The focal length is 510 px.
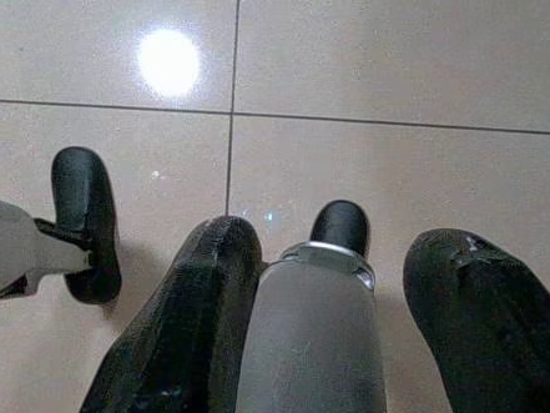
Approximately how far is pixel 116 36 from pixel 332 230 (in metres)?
0.346

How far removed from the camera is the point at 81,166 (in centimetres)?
57.2

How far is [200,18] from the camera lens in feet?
1.998

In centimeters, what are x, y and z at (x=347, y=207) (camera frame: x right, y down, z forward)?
(8.4, 0.2, 58.6)

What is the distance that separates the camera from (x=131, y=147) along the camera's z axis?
61.9 cm

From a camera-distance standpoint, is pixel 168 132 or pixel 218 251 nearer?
pixel 218 251

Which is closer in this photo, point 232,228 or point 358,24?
point 232,228

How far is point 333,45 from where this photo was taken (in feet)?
1.969

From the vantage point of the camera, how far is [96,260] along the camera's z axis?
55.4 cm

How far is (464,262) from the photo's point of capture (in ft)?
0.253

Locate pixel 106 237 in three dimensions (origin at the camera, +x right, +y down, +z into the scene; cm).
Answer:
(-18.7, 3.5, 56.9)

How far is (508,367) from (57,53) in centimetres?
66.1

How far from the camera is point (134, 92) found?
2.021ft

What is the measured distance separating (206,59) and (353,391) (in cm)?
53.2

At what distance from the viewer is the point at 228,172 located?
0.612 m

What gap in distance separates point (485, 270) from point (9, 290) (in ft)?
1.371

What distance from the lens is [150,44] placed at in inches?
24.11

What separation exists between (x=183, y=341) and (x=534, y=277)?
1.98 inches

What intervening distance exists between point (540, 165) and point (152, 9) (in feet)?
1.629

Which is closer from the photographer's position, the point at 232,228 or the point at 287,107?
the point at 232,228

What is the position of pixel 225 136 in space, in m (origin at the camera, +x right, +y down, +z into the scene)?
(-0.060, -0.084, 0.611)
